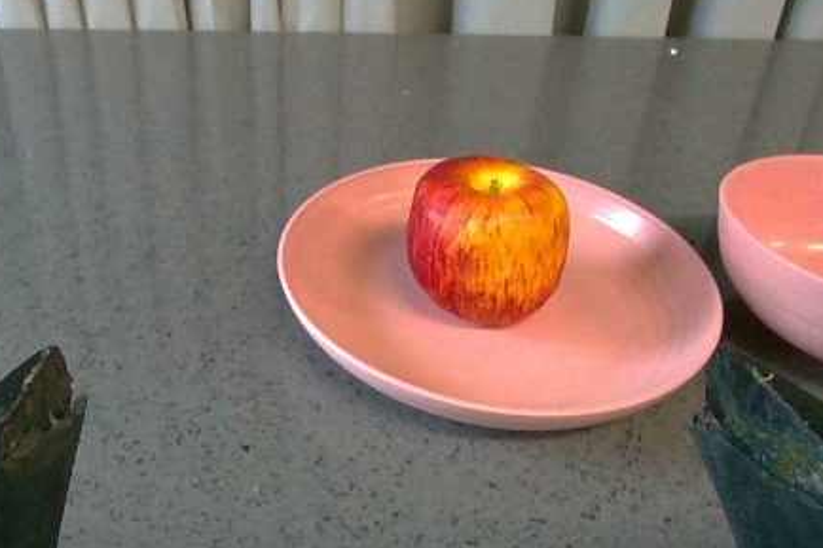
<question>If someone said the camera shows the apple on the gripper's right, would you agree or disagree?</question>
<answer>Agree.</answer>
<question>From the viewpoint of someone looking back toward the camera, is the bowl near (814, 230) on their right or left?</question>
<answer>Left.</answer>
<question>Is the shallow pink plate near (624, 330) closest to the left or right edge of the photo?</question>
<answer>Right.</answer>
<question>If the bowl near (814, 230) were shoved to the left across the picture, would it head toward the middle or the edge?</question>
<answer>The middle.</answer>
